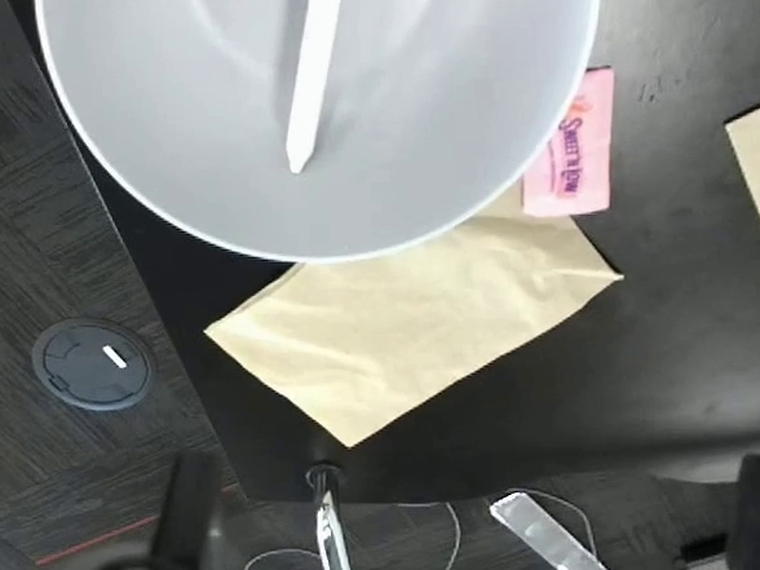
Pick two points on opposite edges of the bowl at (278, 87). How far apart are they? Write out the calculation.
Actual span: about 16.3 cm
Edge pixels: (54, 87), (575, 87)
Span in the image = 575 - 54 = 521 px
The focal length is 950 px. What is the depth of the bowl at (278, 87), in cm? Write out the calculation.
Depth = focal length * actual span / span in the image = 950 * 16.3 / 521 = 29.7 cm
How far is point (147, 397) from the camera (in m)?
1.85
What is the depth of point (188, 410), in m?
1.88
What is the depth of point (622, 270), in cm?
42.7
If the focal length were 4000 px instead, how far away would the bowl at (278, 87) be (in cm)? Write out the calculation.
Depth = focal length * actual span / span in the image = 4000 * 16.3 / 521 = 125.1 cm
